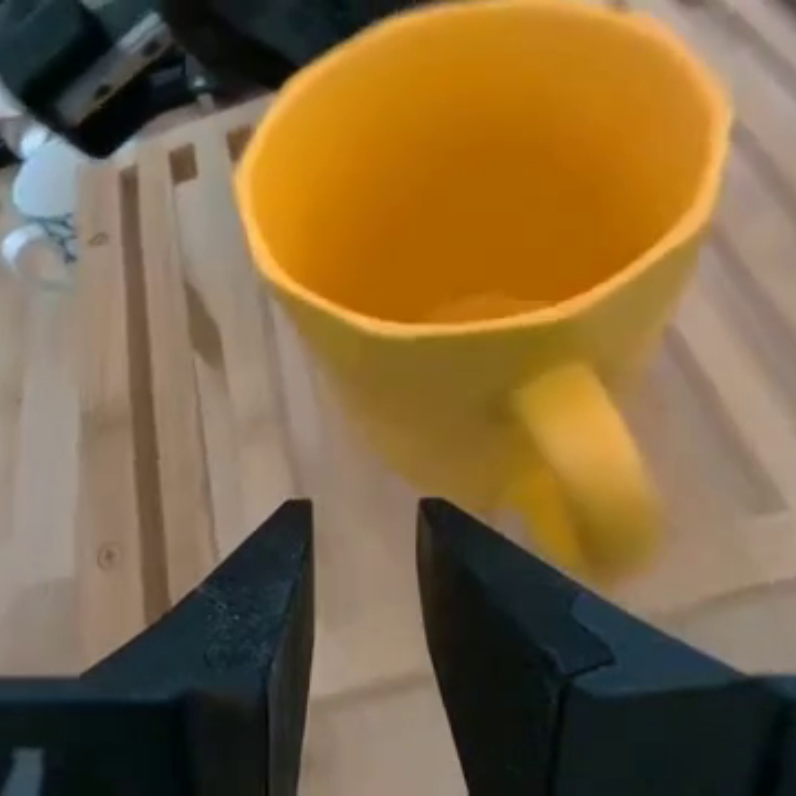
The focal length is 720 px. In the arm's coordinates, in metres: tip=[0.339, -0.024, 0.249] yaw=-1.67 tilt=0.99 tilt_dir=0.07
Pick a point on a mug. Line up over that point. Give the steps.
Mug: at (478, 175)
Spot straight below the gripper: (431, 672)
Gap right in the picture ≈ 0.028 m
Gap up in the picture ≈ 0.093 m
Picture right, in the arm's axes = (cos(yaw), sin(yaw)) = (cos(-1.67), sin(-1.67)) = (-0.099, -0.995)
Picture up, in the arm's axes = (-sin(yaw), cos(yaw)) = (0.995, -0.099)
Move = gap right × picture right + gap up × picture up = 0.028 × (-0.099, -0.995) + 0.093 × (0.995, -0.099) = (0.090, -0.037) m
New position = tip + move = (0.339, -0.024) + (0.090, -0.037) = (0.429, -0.061) m
Length of the move = √(0.090² + (-0.037)²) = 0.097 m
Lined up to begin with (within 0.02 m)? 0.097 ≥ 0.02, so no
